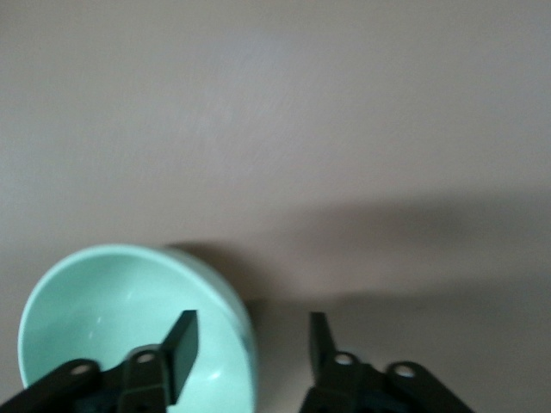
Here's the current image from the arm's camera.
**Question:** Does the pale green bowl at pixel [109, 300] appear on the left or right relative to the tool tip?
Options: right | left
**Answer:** left

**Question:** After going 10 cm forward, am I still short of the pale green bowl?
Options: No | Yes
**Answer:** No

